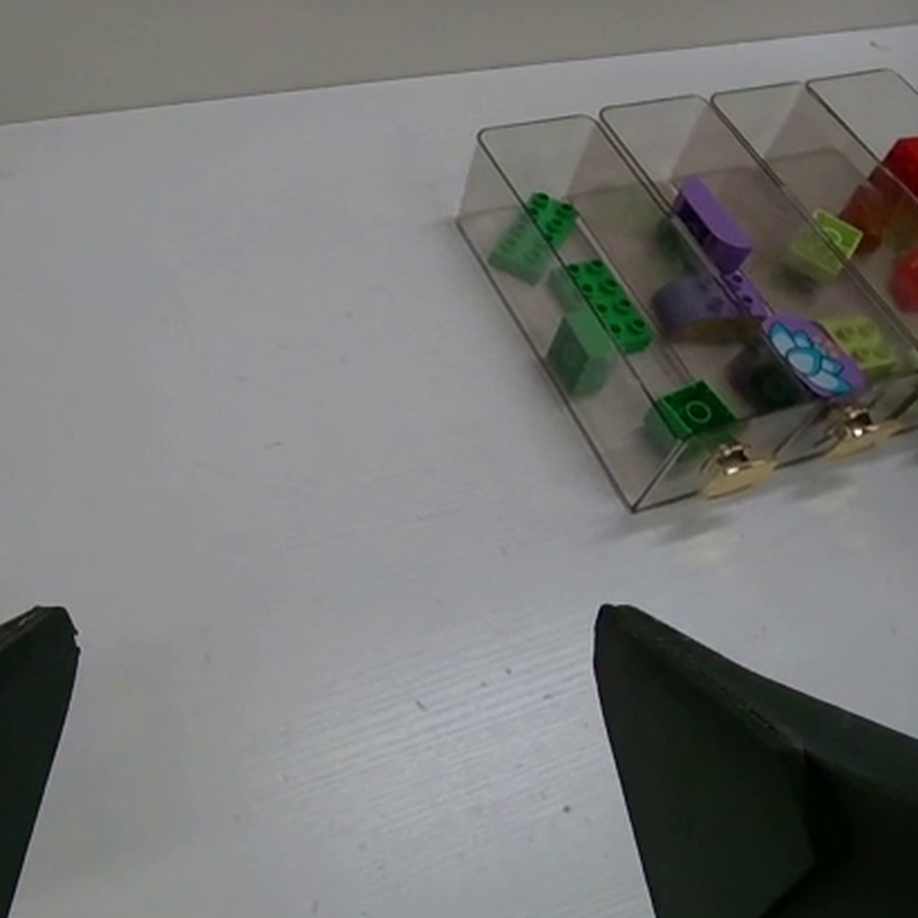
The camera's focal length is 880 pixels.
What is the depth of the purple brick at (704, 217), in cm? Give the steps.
Real size: about 5.5 cm
Opposite edges: (681, 189), (740, 262)
Size in pixels = sqrt((740 - 681)^2 + (262 - 189)^2) = 94 px
Depth = focal length * real size / size in pixels = 880 * 5.5 / 94 = 51.5 cm
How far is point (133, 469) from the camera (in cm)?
41.6
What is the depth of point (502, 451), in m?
0.448
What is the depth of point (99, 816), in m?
0.337
